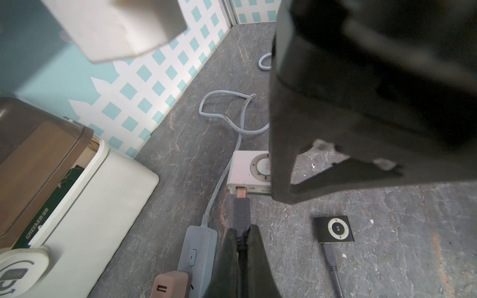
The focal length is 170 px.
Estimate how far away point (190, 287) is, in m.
0.221
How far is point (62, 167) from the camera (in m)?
0.214
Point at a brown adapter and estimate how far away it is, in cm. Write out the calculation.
Position in the image: (171, 286)
Opposite edges: (153, 284), (190, 284)
Span in the image = 190 - 153 = 37 px
Physical span ~ 4.5 cm
Distance from the camera = focal length * physical span / span in the image = 170 * 4.5 / 37 = 20.7 cm
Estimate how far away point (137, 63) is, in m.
0.420
